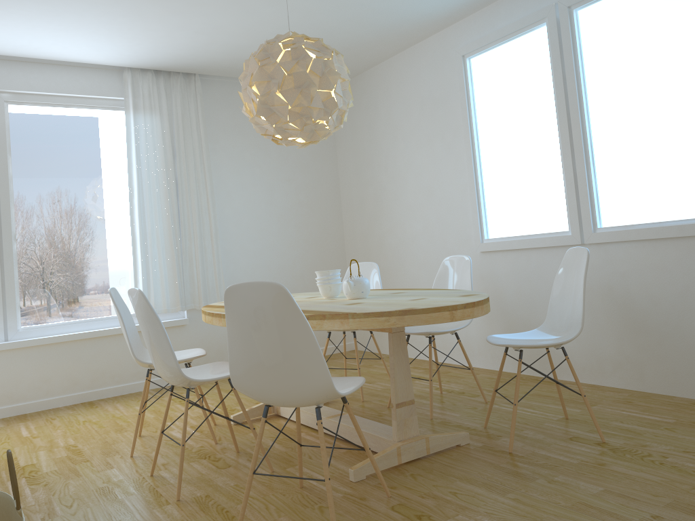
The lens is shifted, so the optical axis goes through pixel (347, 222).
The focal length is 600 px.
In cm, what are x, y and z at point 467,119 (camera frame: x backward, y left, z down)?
(-460, -92, -79)

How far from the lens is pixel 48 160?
190 inches

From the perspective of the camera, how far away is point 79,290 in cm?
486

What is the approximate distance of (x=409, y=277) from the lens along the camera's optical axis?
210 inches

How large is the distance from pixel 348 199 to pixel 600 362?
9.89 feet

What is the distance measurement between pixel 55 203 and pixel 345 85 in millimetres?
2872

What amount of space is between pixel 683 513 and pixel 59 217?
4.56 metres

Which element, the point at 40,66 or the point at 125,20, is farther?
the point at 40,66

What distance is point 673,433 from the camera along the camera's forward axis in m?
2.79

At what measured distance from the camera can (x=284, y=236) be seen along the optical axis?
5.81 metres

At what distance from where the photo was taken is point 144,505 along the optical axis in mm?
2496

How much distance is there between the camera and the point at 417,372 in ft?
15.4

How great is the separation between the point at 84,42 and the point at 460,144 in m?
2.94

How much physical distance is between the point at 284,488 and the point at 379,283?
202 centimetres

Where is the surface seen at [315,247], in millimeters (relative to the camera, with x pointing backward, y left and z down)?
(-5990, 321, 246)

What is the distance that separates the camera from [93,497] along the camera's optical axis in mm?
2642

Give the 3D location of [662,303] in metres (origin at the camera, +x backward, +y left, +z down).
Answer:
(-3.44, -1.80, 0.46)

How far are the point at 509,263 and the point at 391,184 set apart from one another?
4.96ft

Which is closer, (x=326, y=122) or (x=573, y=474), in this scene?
(x=573, y=474)

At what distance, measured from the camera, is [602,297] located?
3.76 meters

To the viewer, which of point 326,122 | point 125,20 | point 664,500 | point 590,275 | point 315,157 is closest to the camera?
point 664,500

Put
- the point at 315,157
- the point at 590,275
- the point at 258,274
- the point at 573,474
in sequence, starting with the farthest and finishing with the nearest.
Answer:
the point at 315,157, the point at 258,274, the point at 590,275, the point at 573,474

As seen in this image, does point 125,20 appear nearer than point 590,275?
No
